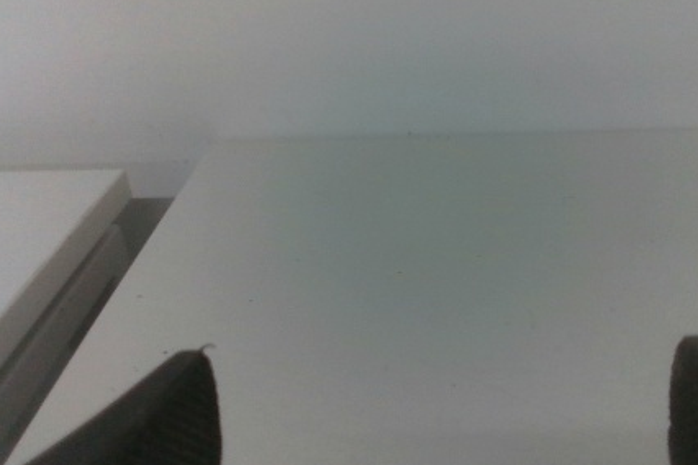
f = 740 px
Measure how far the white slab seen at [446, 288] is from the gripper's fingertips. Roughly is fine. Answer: 0.32 metres
